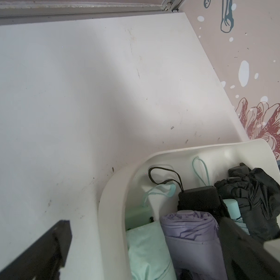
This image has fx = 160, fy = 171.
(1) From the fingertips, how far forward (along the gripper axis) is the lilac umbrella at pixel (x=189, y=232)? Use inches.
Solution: 2
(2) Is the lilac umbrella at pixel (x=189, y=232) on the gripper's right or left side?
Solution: right
